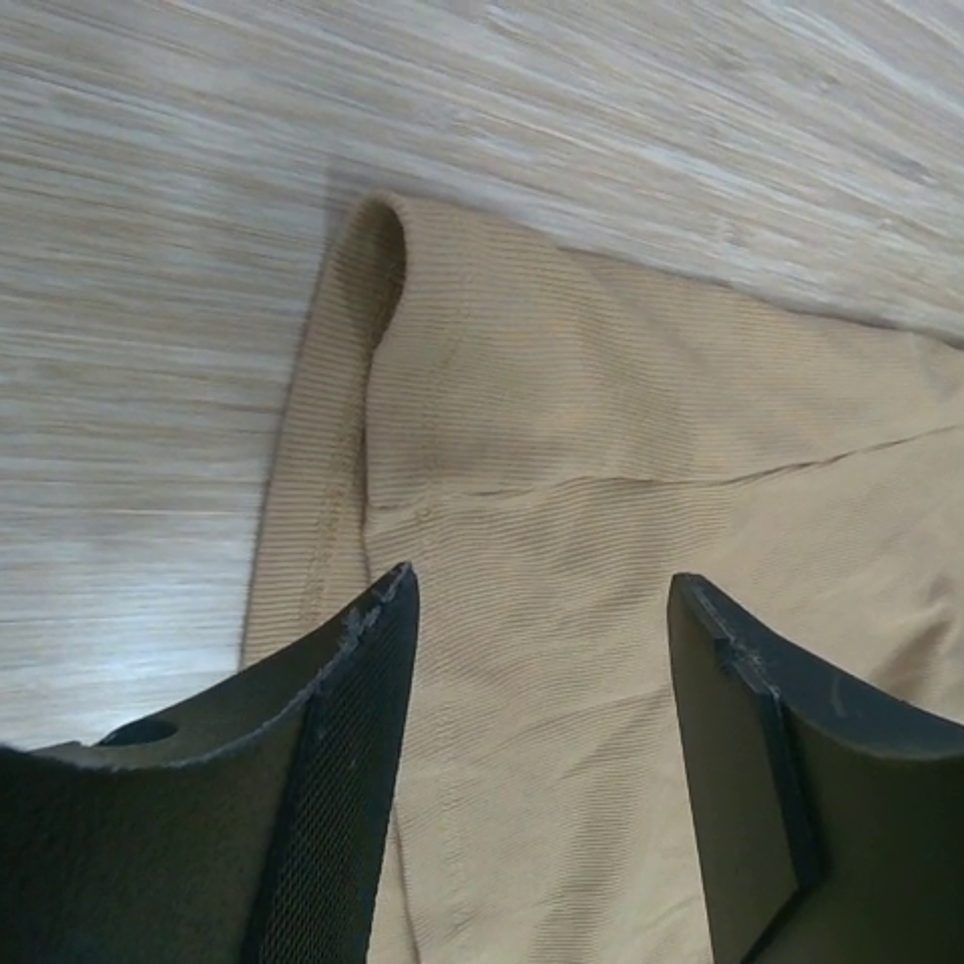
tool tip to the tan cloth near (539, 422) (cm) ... 6.3
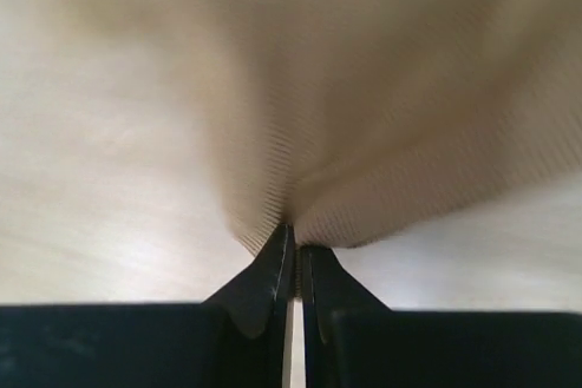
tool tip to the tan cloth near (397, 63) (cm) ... 6.3
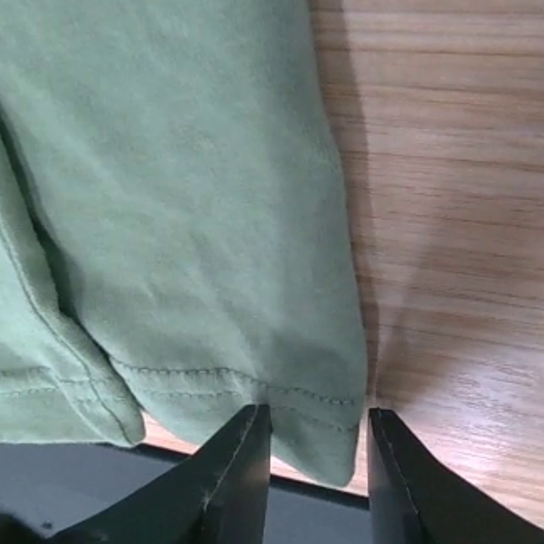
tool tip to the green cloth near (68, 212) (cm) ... 6.9
